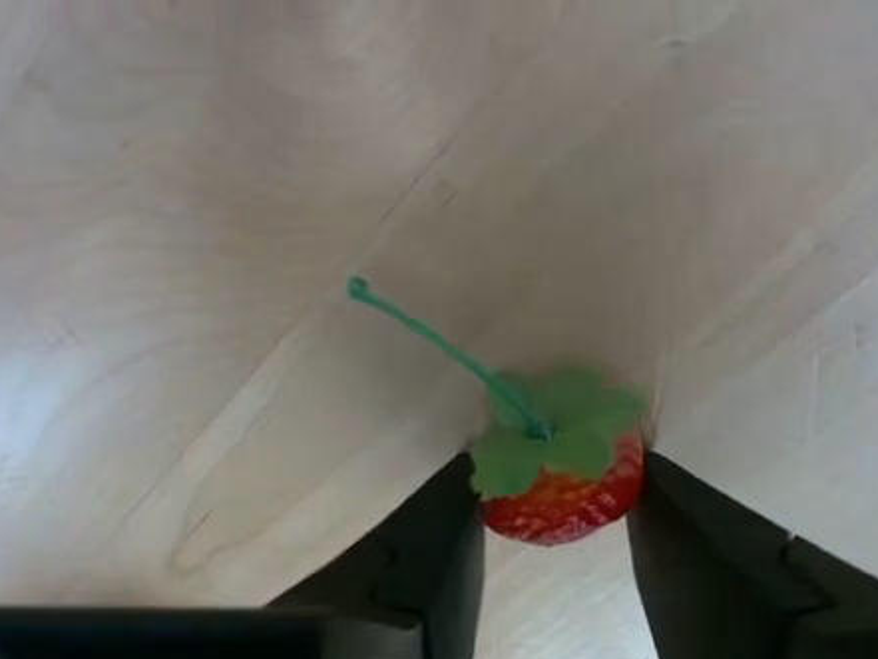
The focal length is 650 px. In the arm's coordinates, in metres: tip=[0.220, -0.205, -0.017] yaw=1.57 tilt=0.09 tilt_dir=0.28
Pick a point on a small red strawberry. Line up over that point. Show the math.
Small red strawberry: pixel (564, 494)
Spot straight below the gripper: (539, 478)
Error right in the image: about 0.002 m
Error up in the image: about 0.007 m (measured in the arm's xy plane; from this camera angle, the point appears below the landing spot)
Image right, in the arm's axes = (cos(yaw), sin(yaw)) = (cos(1.57), sin(1.57)) = (0.001, 1.000)
Image up, in the arm's axes = (-sin(yaw), cos(yaw)) = (-1.000, 0.001)
Move = error right * image right + error up * image up = 0.002 * (0.001, 1.000) + 0.007 * (-1.000, 0.001) = (-0.007, 0.002) m
Target = tip + move = (0.220, -0.205) + (-0.007, 0.002) = (0.213, -0.203) m
Length of the move = sqrt((-0.007)^2 + 0.002^2) = 0.007 m
Lined up to begin with (within 0.02 m)? 0.007 < 0.02, so yes
